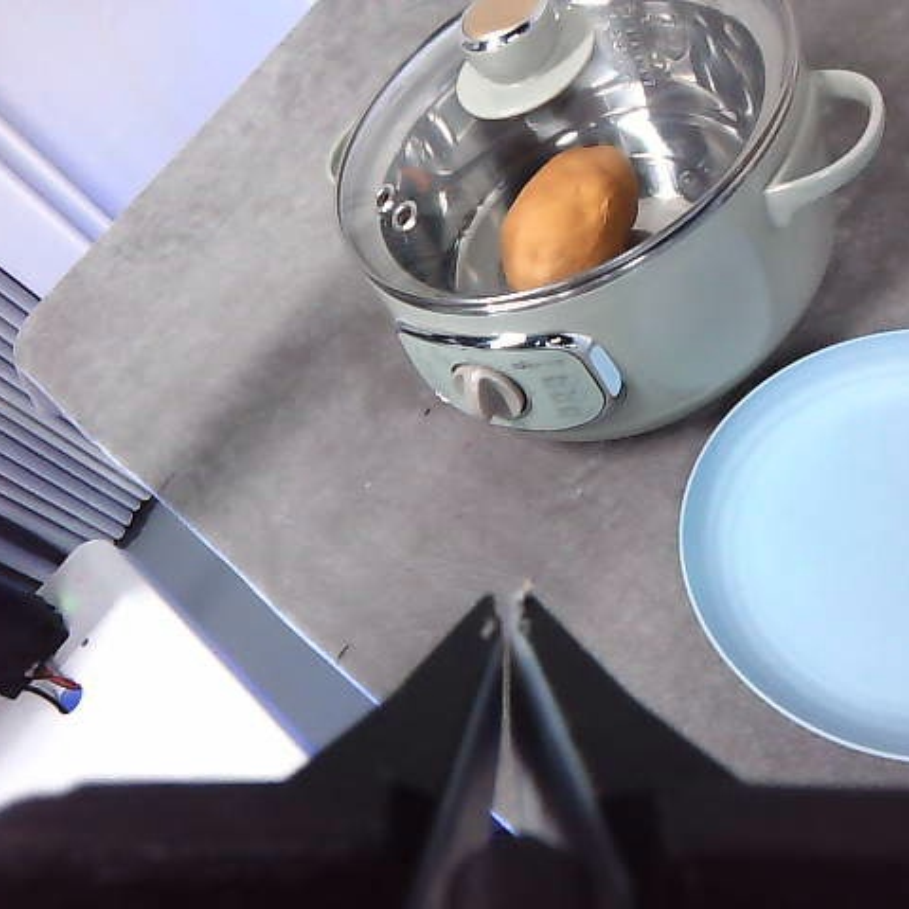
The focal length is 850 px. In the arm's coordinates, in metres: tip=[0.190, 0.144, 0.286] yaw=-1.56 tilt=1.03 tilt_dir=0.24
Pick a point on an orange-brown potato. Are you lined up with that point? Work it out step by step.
Orange-brown potato: at (569, 214)
Spot straight below the gripper: (742, 889)
Error right in the image ~ -0.027 m
Error up in the image ~ 0.294 m
Image right, in the arm's axes = (cos(yaw), sin(yaw)) = (cos(-1.56), sin(-1.56)) = (0.011, -1.000)
Image up, in the arm's axes = (-sin(yaw), cos(yaw)) = (1.000, 0.011)
Move = error right * image right + error up * image up = -0.027 * (0.011, -1.000) + 0.294 * (1.000, 0.011) = (0.294, 0.030) m
Target = tip + move = (0.190, 0.144) + (0.294, 0.030) = (0.484, 0.174) m
Distance to move = sqrt(0.294**2 + 0.030**2) = 0.296 m
Lined up (within 0.02 m)? 0.296 >= 0.02, so no
